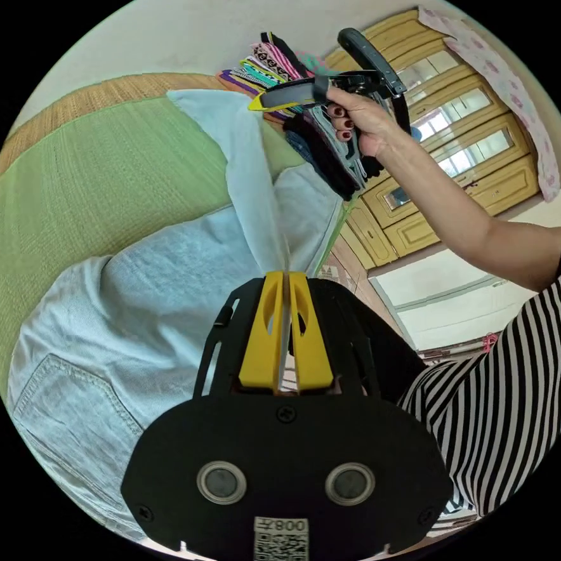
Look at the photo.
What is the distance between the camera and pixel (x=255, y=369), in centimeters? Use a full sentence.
From the viewpoint of this photo, pixel (x=255, y=369) is 6.6 cm away.
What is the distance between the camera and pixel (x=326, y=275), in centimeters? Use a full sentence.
From the viewpoint of this photo, pixel (x=326, y=275) is 119.0 cm away.
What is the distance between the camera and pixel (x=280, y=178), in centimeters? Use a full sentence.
From the viewpoint of this photo, pixel (x=280, y=178) is 37.1 cm away.
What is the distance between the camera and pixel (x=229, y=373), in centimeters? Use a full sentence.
From the viewpoint of this photo, pixel (x=229, y=373) is 6.4 cm away.
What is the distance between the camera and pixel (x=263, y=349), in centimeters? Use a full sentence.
From the viewpoint of this photo, pixel (x=263, y=349) is 7.4 cm away.
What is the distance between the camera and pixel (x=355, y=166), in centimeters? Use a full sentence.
From the viewpoint of this photo, pixel (x=355, y=166) is 49.0 cm away.
